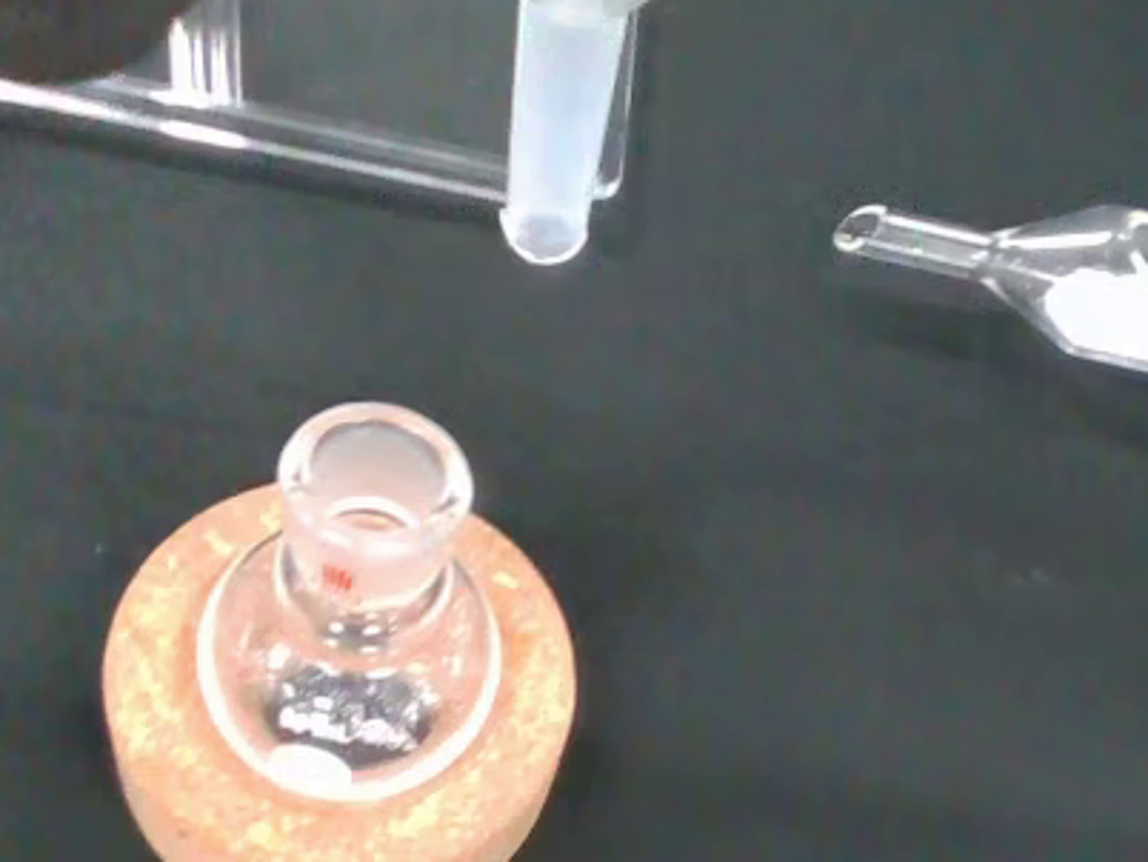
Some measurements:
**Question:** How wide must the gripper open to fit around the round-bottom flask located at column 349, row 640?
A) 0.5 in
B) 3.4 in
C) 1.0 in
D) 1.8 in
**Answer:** D) 1.8 in

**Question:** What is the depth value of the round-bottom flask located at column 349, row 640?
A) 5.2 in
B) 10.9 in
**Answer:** B) 10.9 in

